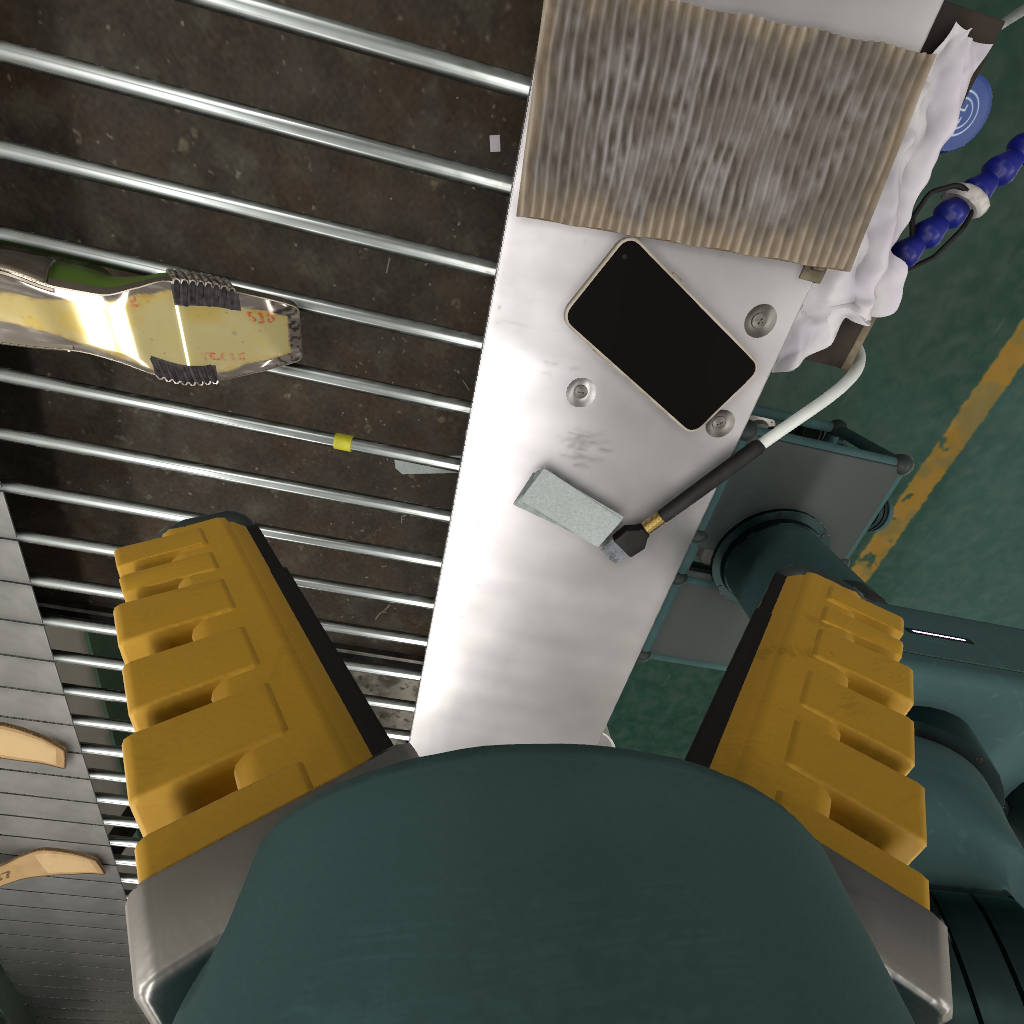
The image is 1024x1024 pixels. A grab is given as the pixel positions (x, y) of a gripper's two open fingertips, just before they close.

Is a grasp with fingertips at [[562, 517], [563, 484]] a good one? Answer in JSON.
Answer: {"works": false, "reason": "too_narrow"}

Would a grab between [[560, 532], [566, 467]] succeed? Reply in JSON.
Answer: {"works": true}

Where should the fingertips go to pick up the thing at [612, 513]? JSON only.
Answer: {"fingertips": [[545, 530], [588, 480]]}

